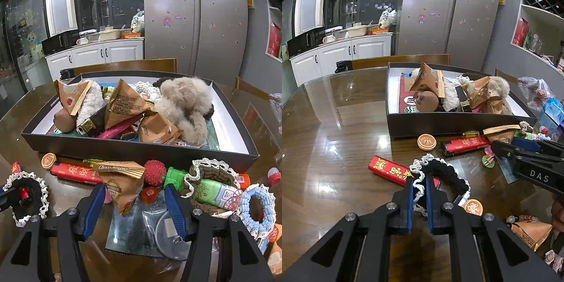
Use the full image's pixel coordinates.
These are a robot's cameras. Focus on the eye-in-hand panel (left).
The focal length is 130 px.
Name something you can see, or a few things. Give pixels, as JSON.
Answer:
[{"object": "grey fridge", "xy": [197, 35]}]

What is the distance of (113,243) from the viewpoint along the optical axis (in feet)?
0.314

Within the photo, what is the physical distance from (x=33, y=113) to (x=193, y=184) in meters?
0.366

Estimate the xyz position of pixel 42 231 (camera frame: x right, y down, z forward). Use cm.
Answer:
(-5.8, 5.3, 4.9)

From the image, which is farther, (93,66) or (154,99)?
(93,66)

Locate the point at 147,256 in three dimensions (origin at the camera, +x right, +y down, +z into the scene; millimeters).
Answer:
(8, 105, 88)

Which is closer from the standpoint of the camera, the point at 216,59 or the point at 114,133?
the point at 114,133

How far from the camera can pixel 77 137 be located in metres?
0.124

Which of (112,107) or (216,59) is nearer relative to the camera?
(112,107)

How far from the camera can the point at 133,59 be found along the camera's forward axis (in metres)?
1.338

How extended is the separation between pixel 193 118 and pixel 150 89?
82mm

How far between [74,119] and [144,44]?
1.479 metres

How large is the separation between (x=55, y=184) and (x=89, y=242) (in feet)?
0.275

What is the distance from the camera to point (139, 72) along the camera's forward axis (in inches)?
10.62

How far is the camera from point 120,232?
10.4 centimetres

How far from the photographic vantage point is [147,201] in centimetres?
11.9

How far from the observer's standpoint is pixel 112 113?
0.136 m

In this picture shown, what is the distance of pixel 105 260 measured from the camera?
83 millimetres
